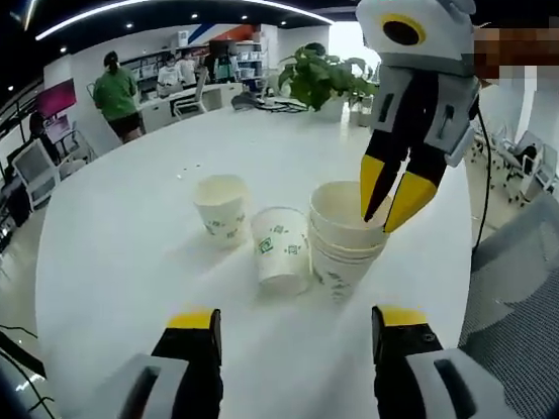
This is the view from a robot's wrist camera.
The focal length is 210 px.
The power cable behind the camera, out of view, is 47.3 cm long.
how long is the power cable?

The power cable is 47.3 cm long.

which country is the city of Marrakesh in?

Morocco

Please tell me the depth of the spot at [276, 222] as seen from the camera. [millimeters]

The distance from the camera to the spot at [276, 222] comes out to 233 millimetres.

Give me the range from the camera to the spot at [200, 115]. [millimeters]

In camera coordinates, the spot at [200, 115] has a depth of 984 millimetres.

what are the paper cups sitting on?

The paper cups are on a white table.

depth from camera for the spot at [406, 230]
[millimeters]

The spot at [406, 230] appears at a camera distance of 301 millimetres.

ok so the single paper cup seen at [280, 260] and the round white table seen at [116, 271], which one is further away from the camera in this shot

Comparing the single paper cup seen at [280, 260] with the round white table seen at [116, 271], the object at greater depth is the round white table.

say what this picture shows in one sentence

A robot gripper with yellow-tipped fingers is reaching toward white paper cups on a white table in an office-like room.

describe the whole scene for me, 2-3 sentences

White paper cups with green print stand on a large white table, and some of them are stacked. A robot gripper with yellow fingertips is over the stack, and more yellow-tipped fingers show at the bottom edge. Behind the table are a leafy green plant, chairs, desks and a few people, one in a green top.

